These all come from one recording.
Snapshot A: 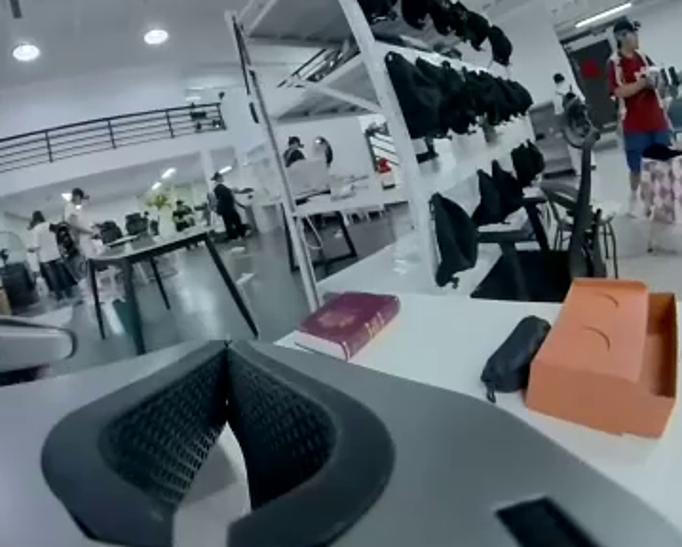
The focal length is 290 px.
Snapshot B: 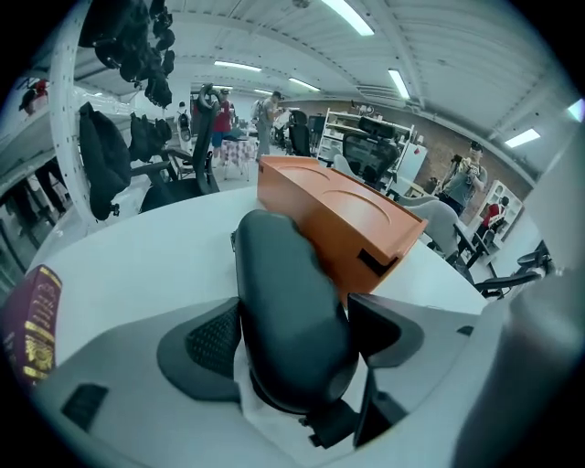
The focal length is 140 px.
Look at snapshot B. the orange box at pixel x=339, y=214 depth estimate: 11.5 cm
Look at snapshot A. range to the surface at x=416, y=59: 80.0 cm
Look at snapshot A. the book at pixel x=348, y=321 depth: 68.2 cm
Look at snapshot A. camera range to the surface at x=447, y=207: 82.9 cm
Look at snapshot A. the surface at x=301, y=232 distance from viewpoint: 122.6 cm
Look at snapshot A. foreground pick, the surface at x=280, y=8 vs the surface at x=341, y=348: the surface at x=341, y=348
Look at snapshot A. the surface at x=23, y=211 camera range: 348.7 cm
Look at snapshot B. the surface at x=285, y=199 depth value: 17.8 cm
